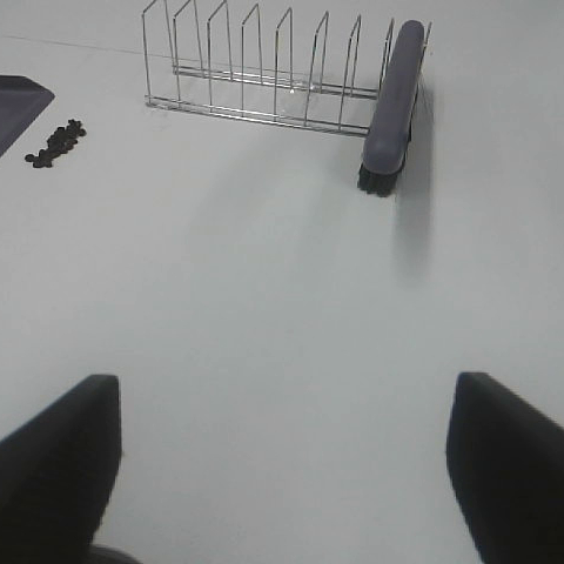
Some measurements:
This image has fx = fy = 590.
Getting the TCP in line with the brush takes 104 millimeters to the right and 21 millimeters up.
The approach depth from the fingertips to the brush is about 432 millimeters.
